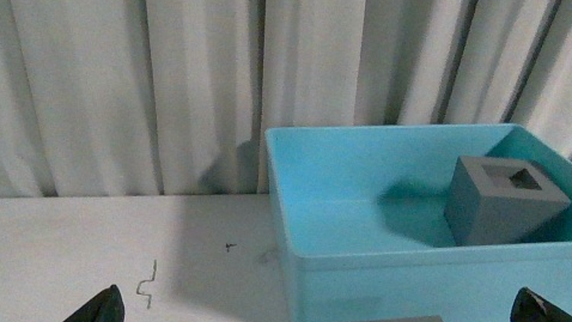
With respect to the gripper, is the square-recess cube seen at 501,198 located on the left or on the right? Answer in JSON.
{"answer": "right"}
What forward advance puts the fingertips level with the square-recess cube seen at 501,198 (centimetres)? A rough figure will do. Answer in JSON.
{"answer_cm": 32}
